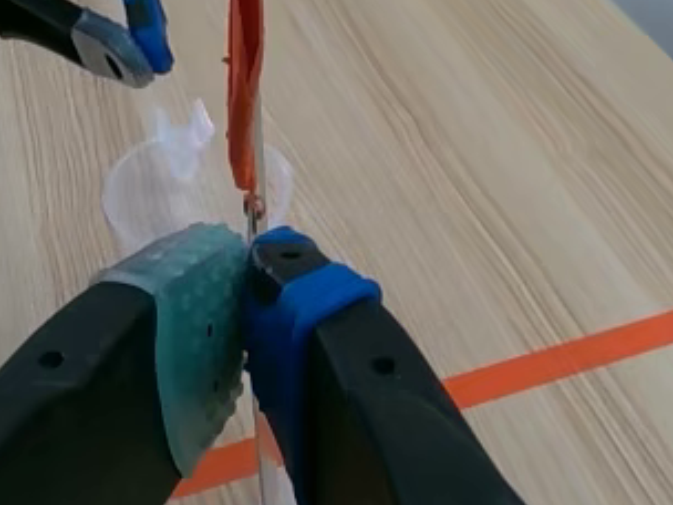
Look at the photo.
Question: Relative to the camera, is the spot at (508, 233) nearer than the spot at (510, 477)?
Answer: No

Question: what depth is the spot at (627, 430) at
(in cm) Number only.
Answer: 45.1

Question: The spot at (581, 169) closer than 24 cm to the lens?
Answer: No

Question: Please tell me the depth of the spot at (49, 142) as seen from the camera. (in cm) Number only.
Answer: 58.2

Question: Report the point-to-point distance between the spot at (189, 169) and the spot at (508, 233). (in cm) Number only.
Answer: 20.0

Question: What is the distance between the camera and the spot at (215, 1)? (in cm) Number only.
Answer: 69.6

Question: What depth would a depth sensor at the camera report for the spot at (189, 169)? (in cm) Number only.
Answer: 47.8

